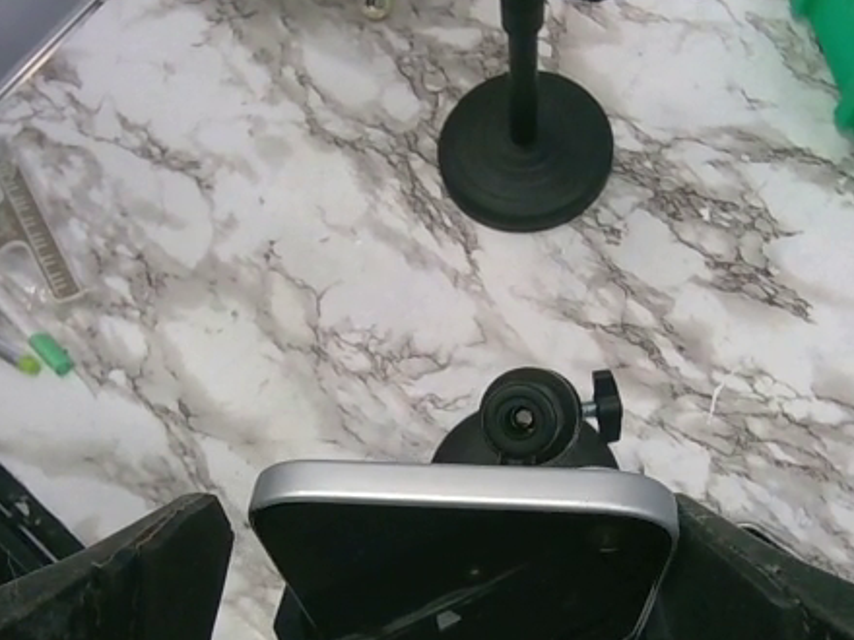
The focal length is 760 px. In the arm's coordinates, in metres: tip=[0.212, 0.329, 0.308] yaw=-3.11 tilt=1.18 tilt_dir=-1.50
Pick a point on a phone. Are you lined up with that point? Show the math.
Phone: at (472, 594)
Going straight down, the gripper lands at: (434, 514)
Error right in the picture ≈ 0.007 m
Error up in the picture ≈ -0.016 m
Picture right, in the arm's axes = (cos(yaw), sin(yaw)) = (cos(-3.11), sin(-3.11)) = (-1.000, -0.032)
Picture up, in the arm's axes = (-sin(yaw), cos(yaw)) = (0.032, -1.000)
Move = error right × picture right + error up × picture up = 0.007 × (-1.000, -0.032) + (-0.016) × (0.032, -1.000) = (-0.008, 0.016) m
Target = tip + move = (0.212, 0.329) + (-0.008, 0.016) = (0.204, 0.345) m
Distance to move = √((-0.008)² + 0.016²) = 0.018 m
Lined up (within 0.02 m)? 0.018 < 0.02, so yes
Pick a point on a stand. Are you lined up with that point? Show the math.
Stand: at (525, 148)
Going straight down, the gripper lands at: (434, 514)
Error right in the picture ≈ 0.020 m
Error up in the picture ≈ 0.275 m
Picture right, in the arm's axes = (cos(yaw), sin(yaw)) = (cos(-3.11), sin(-3.11)) = (-1.000, -0.032)
Picture up, in the arm's axes = (-sin(yaw), cos(yaw)) = (0.032, -1.000)
Move = error right × picture right + error up × picture up = 0.020 × (-1.000, -0.032) + 0.275 × (0.032, -1.000) = (-0.011, -0.276) m
Target = tip + move = (0.212, 0.329) + (-0.011, -0.276) = (0.201, 0.053) m
Distance to move = √((-0.011)² + (-0.276)²) = 0.276 m
Lined up (within 0.02 m)? 0.276 ≥ 0.02, so no
